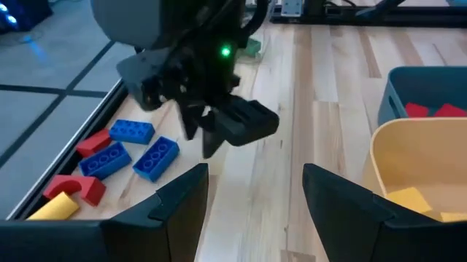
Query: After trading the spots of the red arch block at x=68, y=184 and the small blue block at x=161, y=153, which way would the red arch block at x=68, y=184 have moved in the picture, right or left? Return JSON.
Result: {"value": "right"}
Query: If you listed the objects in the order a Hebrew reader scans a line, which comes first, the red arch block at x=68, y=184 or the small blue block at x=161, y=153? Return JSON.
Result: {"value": "the small blue block"}
